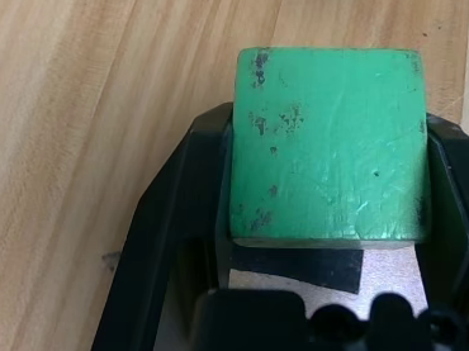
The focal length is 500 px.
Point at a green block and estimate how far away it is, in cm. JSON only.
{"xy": [330, 121], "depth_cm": 11.0}
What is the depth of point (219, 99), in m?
0.199
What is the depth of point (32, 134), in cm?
18.8
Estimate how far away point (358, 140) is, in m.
0.108
